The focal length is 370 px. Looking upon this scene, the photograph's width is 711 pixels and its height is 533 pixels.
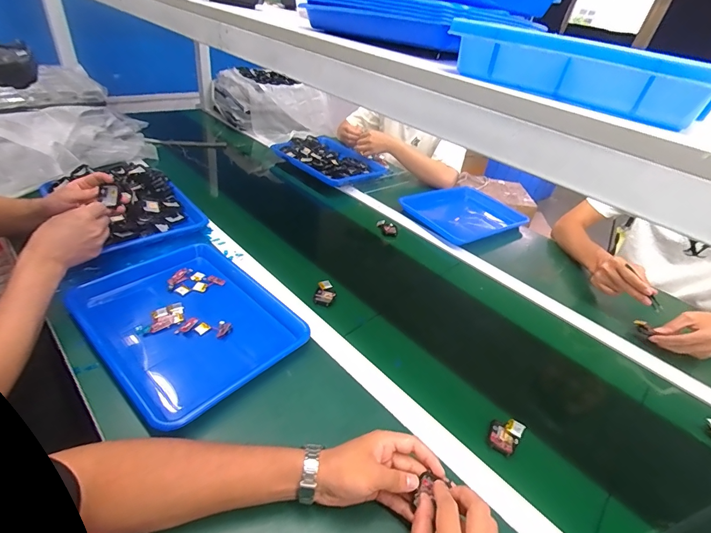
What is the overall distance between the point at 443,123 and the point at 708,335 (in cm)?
64.7

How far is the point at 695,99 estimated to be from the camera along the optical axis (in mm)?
259

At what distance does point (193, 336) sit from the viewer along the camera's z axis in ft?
1.88

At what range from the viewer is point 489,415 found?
0.53 meters

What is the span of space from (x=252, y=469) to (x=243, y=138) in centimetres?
123.9

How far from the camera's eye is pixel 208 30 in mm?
584

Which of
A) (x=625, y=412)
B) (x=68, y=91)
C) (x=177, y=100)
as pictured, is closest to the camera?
(x=68, y=91)

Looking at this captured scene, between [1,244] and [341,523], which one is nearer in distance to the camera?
[341,523]

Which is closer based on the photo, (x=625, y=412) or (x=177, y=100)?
(x=625, y=412)

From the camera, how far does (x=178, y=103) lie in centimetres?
205.7

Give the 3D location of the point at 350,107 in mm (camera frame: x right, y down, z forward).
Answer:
(-18, -590, 1364)

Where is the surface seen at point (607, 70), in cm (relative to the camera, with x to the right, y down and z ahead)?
(19.2, -14.9, 28.0)

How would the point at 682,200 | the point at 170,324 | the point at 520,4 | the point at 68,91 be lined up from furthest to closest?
the point at 68,91 → the point at 170,324 → the point at 520,4 → the point at 682,200

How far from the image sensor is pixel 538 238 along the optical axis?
102.0 cm

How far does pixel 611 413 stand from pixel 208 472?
1.10m

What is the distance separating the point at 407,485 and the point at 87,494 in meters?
0.31

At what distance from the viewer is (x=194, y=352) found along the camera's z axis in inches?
21.91

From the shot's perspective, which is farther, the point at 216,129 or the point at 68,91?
the point at 216,129

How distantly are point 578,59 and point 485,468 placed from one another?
1.531 feet

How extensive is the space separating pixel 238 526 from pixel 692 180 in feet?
1.64

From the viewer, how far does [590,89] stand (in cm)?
29.4

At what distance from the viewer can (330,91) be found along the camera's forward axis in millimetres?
453

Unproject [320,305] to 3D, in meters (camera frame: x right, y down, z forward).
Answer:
(-0.064, 0.072, 0.667)
